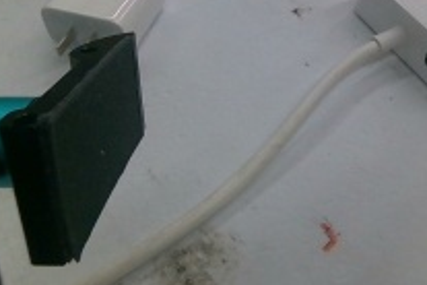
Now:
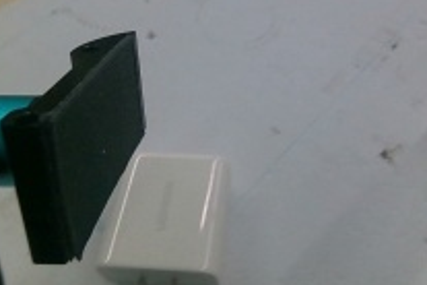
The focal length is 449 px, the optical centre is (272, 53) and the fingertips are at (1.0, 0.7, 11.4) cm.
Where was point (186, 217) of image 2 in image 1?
out of view
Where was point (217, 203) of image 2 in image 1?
out of view
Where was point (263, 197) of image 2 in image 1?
[187, 18]
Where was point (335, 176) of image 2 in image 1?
[249, 16]
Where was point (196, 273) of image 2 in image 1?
[108, 22]
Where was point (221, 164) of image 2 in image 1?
out of view
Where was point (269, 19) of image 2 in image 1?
out of view
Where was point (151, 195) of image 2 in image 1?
out of view
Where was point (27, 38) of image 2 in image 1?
out of view
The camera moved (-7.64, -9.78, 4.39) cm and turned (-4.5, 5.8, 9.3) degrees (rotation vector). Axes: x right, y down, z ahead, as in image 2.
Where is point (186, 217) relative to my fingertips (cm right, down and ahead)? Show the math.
Match in image 1: out of view, so can't triangulate
Depth ≈ 17.6 cm
Right of the camera = (x - centre x) × depth / focal length = (186 - 272) × 17.6 / 449 = -3.4 cm
Down from the camera = (y - centre y) × depth / focal length = (217 - 53) × 17.6 / 449 = 6.4 cm
Offset = (right, down, depth) - fingertips = (-3.4, 6.4, 17.6) - (1.0, 0.7, 11.4) = (-4.4, 5.7, 6.2) cm
Would the fingertips close on that exact spot? no
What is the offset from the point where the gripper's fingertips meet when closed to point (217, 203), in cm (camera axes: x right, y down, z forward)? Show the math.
Match in image 1: out of view, so can't triangulate
Depth ≈ 18.2 cm
Right of the camera = (x - centre x) × depth / focal length = (217 - 272) × 18.2 / 449 = -2.2 cm
Down from the camera = (y - centre y) × depth / focal length = (203 - 53) × 18.2 / 449 = 6.1 cm
Offset = (right, down, depth) - fingertips = (-2.2, 6.1, 18.2) - (1.0, 0.7, 11.4) = (-3.2, 5.4, 6.8) cm
Would the fingertips close on that exact spot? no
